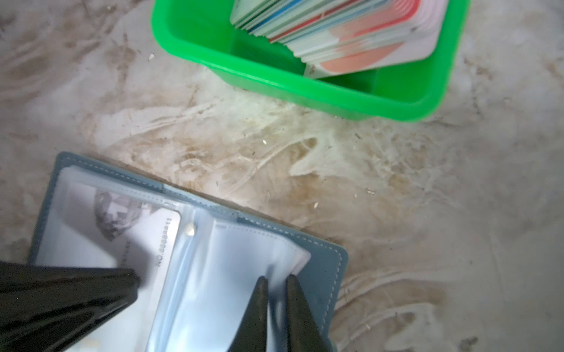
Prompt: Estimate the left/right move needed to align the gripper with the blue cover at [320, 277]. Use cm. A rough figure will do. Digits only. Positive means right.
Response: 2

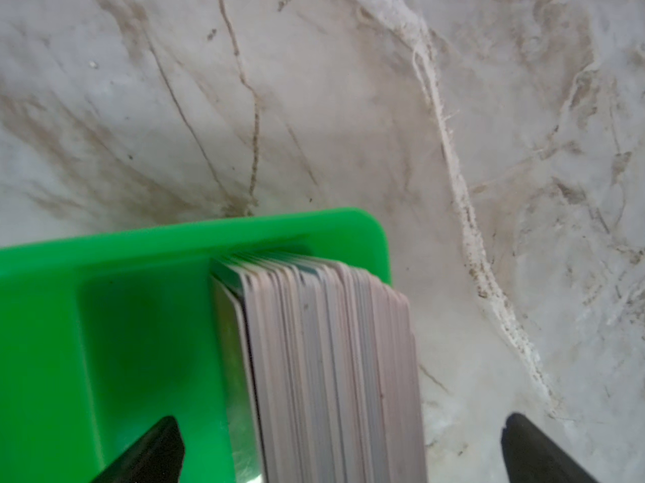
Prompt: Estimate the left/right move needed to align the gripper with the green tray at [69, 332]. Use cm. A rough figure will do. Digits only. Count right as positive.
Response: -8

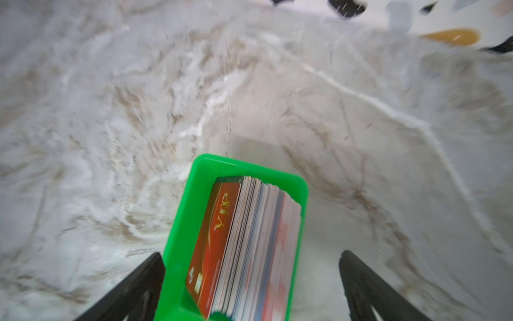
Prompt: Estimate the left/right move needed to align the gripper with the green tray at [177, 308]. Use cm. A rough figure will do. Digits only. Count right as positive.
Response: -6

